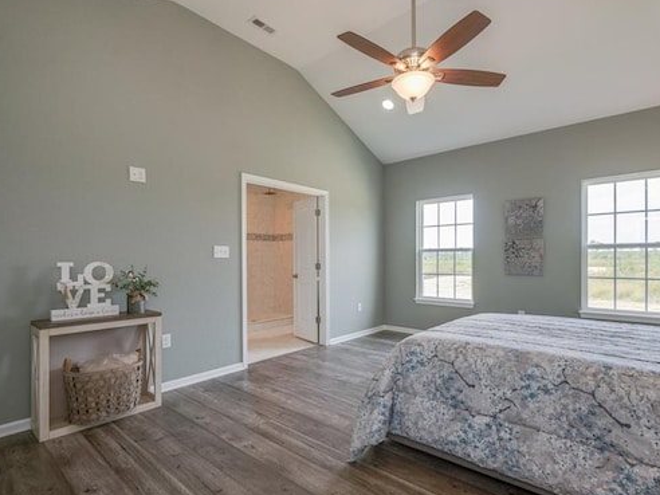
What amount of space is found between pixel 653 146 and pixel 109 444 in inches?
216

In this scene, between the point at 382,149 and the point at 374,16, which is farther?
the point at 382,149

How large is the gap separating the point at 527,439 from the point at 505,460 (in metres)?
0.17

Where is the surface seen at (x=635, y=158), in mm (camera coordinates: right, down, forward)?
(3281, -949, 3661)

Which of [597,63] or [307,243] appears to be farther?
[307,243]

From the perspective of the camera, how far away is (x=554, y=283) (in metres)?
4.14

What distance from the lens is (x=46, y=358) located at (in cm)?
249

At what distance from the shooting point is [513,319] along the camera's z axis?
105 inches

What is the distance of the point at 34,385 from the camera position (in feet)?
8.65

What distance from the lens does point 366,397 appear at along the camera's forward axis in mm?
2201

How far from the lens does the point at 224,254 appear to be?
3.82m

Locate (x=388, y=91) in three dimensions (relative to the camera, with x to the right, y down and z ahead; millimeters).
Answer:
(734, -1914, 4385)

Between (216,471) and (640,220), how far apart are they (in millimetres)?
4590

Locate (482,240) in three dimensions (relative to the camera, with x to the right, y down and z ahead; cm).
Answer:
(208, -9, 475)

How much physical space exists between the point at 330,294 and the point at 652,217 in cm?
379

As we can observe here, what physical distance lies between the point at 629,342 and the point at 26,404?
3974mm

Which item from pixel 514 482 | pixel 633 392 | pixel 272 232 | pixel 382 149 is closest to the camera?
pixel 633 392

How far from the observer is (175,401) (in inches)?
122

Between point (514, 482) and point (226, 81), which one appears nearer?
point (514, 482)

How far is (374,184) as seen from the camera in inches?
226

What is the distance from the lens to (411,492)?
1816 millimetres

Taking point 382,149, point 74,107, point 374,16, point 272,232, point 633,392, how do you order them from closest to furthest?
point 633,392 < point 74,107 < point 374,16 < point 382,149 < point 272,232

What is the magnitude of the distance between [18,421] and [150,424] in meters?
0.88
